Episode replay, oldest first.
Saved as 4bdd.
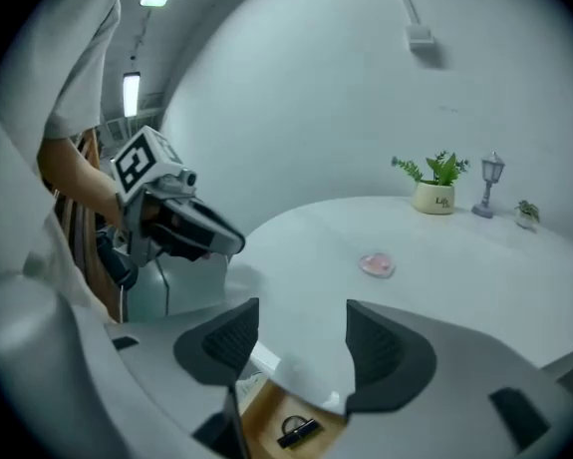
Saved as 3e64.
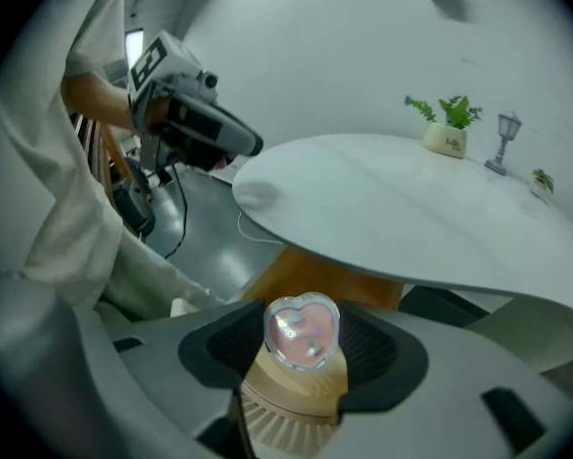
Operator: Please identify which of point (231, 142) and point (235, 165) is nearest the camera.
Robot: Point (231, 142).
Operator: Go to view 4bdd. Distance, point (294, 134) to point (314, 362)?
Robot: 80.7 centimeters.
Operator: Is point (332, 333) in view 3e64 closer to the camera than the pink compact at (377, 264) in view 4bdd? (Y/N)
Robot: Y.
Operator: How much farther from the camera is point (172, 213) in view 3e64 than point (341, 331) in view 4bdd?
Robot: 177.7 centimeters.
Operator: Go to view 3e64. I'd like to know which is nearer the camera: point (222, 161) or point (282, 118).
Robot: Point (222, 161).
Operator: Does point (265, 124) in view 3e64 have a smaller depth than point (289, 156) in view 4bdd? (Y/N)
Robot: N.
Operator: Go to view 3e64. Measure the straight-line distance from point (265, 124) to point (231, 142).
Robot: 101.0 centimeters.
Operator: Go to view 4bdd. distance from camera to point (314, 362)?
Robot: 11.0 centimeters.
